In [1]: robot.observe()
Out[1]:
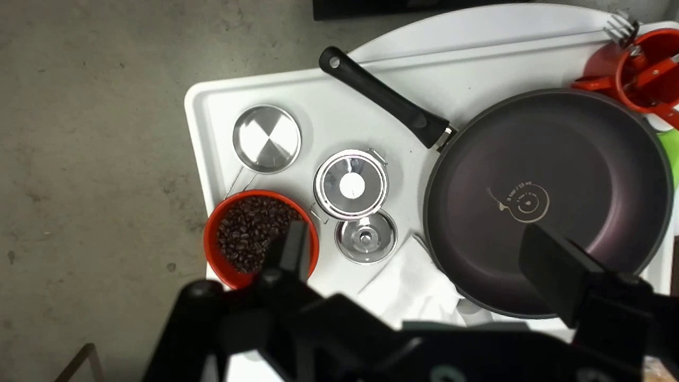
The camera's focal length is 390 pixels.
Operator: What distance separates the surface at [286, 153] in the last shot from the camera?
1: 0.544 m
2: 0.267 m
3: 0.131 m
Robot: 1
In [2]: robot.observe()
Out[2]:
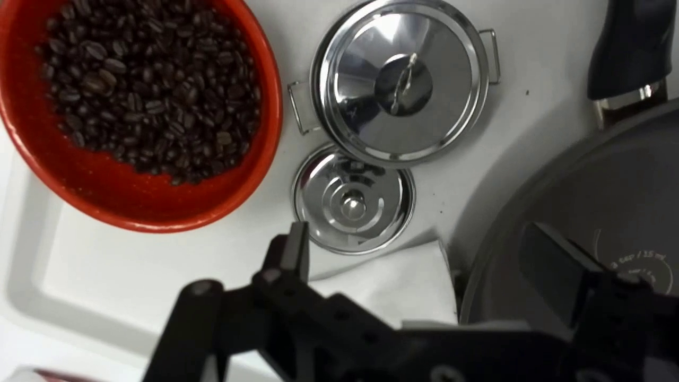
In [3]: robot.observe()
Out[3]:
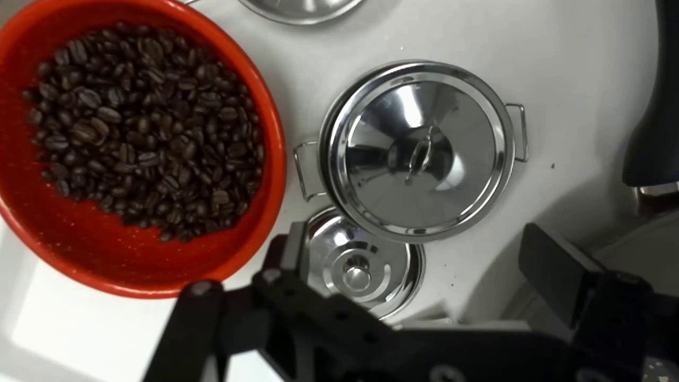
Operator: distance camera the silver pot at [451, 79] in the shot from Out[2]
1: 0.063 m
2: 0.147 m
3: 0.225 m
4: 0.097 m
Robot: 3
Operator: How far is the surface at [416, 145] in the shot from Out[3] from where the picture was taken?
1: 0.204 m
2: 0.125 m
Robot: 1
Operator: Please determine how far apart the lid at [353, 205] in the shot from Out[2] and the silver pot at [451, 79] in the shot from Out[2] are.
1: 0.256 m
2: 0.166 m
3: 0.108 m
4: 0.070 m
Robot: 3
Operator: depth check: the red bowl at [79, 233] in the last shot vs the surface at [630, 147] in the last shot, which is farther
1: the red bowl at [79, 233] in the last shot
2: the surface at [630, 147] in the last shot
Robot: 1
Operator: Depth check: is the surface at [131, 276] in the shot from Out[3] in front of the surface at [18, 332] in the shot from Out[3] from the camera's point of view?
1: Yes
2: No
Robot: 1
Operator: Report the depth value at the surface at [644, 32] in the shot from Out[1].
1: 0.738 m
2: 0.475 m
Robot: 2
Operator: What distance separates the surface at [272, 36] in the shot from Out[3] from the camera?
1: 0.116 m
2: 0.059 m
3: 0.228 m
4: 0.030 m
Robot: 3
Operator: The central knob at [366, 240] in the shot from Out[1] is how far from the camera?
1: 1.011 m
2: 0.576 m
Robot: 2
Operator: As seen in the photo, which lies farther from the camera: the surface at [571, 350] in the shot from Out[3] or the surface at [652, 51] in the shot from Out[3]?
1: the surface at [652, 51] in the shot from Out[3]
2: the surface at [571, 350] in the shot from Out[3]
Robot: 1
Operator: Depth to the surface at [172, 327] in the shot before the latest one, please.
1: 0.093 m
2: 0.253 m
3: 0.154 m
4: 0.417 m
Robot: 1
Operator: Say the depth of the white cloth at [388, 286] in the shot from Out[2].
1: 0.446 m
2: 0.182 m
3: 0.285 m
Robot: 3
